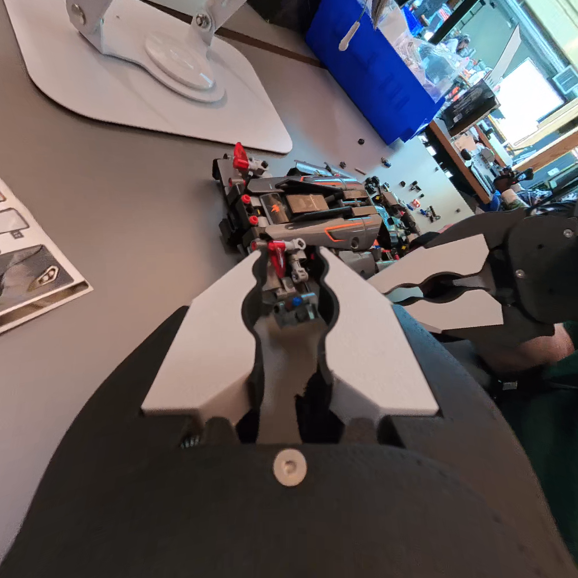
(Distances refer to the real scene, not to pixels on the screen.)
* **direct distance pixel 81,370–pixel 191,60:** 28.2 centimetres
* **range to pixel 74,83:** 17.7 centimetres
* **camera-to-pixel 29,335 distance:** 12.0 centimetres
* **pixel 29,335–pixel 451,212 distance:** 71.3 centimetres
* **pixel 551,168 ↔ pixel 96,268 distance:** 488.5 centimetres
